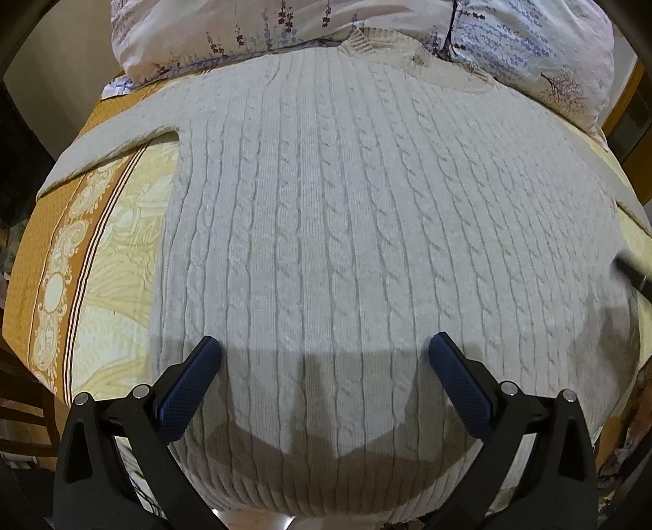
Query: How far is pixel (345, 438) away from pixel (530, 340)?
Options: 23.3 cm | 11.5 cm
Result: 11.5 cm
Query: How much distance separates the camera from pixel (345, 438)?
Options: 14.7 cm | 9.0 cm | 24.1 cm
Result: 9.0 cm
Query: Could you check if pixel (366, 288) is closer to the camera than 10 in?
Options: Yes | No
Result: Yes
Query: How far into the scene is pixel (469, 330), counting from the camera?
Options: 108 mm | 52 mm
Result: 108 mm
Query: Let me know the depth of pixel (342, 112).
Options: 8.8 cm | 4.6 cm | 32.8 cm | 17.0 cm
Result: 17.0 cm
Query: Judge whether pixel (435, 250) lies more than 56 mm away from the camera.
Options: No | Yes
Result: Yes
